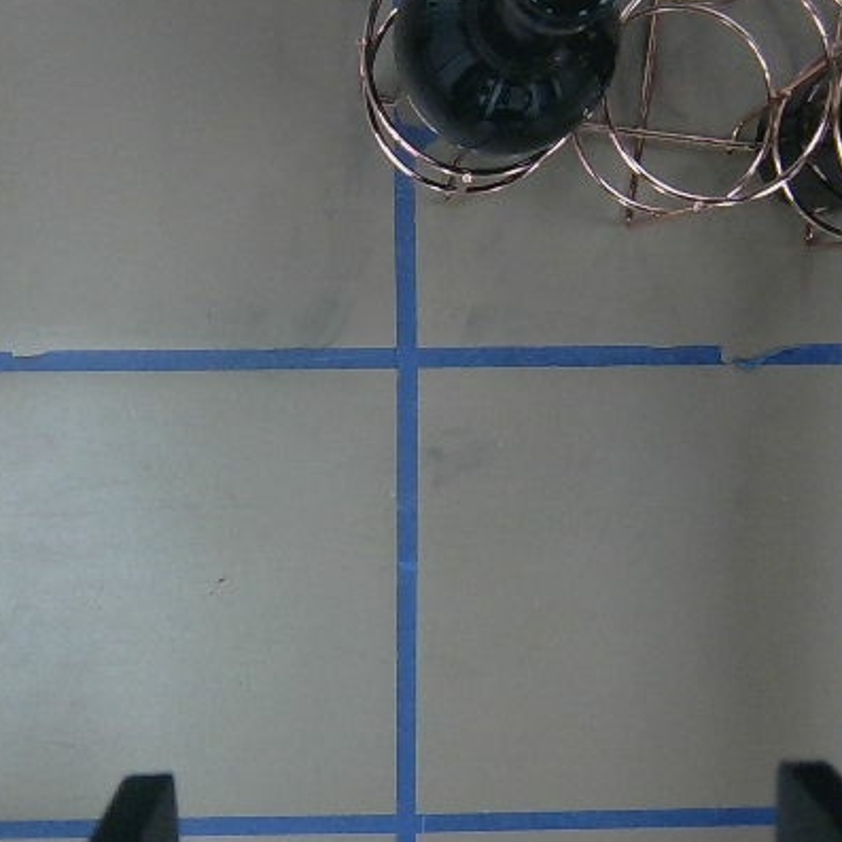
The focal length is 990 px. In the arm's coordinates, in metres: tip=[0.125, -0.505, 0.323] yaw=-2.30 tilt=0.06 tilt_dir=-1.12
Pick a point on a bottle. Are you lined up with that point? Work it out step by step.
Bottle: at (546, 49)
Where the gripper would land: (409, 504)
Gap right in the picture ≈ 0.034 m
Gap up in the picture ≈ 0.154 m
Picture right, in the arm's axes = (cos(yaw), sin(yaw)) = (cos(-2.30), sin(-2.30)) = (-0.666, -0.746)
Picture up, in the arm's axes = (-sin(yaw), cos(yaw)) = (0.746, -0.666)
Move = gap right × picture right + gap up × picture up = 0.034 × (-0.666, -0.746) + 0.154 × (0.746, -0.666) = (0.092, -0.128) m
Target = tip + move = (0.125, -0.505) + (0.092, -0.128) = (0.217, -0.633) m
Distance to move = √(0.092² + (-0.128)²) = 0.158 m
Lined up (within 0.02 m)? 0.158 ≥ 0.02, so no
